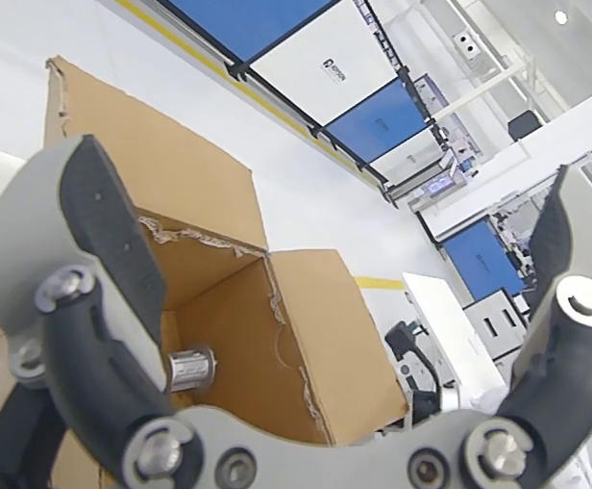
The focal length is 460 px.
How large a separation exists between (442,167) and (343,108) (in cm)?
266.0

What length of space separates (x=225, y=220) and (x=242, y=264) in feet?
0.278

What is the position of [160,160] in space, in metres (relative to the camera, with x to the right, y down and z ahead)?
(-0.137, -0.084, 0.464)

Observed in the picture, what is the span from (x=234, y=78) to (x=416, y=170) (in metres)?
3.896

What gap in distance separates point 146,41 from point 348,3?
62.97 inches

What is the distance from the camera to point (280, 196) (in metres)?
3.072

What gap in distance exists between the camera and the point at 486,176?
24.115ft

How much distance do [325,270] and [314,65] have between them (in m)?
3.436

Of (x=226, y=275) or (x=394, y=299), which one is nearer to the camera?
(x=226, y=275)

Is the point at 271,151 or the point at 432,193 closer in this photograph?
the point at 271,151

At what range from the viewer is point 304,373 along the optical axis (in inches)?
21.55

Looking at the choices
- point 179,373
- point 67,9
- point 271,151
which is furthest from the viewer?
point 271,151

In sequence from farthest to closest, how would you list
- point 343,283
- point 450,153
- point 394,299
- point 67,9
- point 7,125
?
1. point 450,153
2. point 394,299
3. point 67,9
4. point 7,125
5. point 343,283

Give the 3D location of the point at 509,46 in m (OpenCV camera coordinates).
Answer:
(4.310, -3.911, 8.378)

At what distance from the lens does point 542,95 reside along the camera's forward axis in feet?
26.896

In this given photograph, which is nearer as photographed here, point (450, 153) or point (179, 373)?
point (179, 373)

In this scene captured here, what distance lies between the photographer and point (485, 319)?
304.8 centimetres

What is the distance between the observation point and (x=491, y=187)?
7302 millimetres

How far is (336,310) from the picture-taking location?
648 millimetres

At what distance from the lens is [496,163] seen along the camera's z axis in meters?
7.295

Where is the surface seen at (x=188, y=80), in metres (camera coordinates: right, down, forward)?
(-0.652, -0.980, 2.685)

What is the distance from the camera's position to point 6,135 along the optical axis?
1.328 m

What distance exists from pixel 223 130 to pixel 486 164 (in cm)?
589.8
